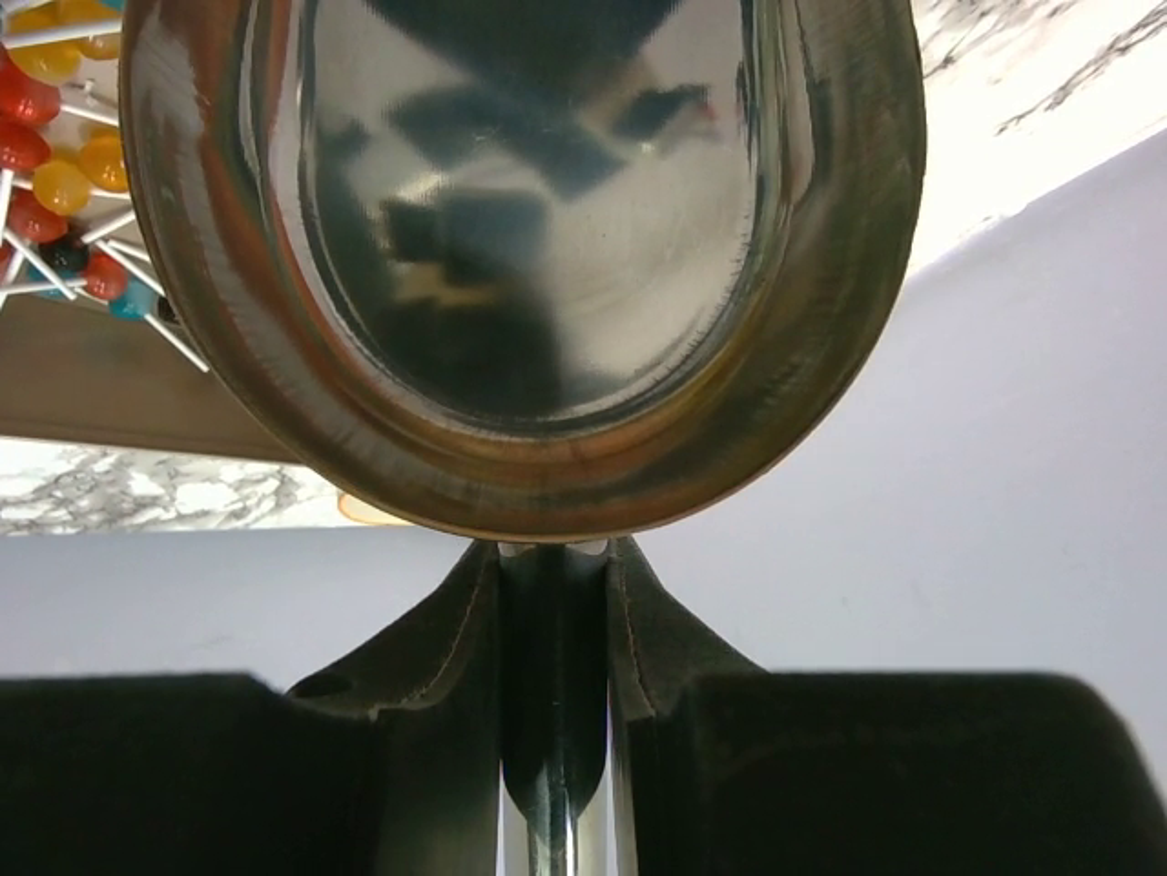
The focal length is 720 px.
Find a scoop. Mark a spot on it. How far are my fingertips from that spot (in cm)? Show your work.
Where the fingertips would meet: pixel (559, 536), depth ≈ 14.9 cm
Scoop: pixel (540, 269), depth ≈ 10.7 cm
Ahead = object depth − fingertip depth = 10.7 − 14.9 = -4.2 cm
Right of the fingertips ≈ -0.1 cm
Down from the fingertips ≈ -4.5 cm
Distance = √(ahead² + right² + down²) = √((-4.2)² + (-0.1)² + (-4.5)²) = 6.2 cm
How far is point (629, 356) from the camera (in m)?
0.111
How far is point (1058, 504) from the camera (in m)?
0.366
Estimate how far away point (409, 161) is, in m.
0.104
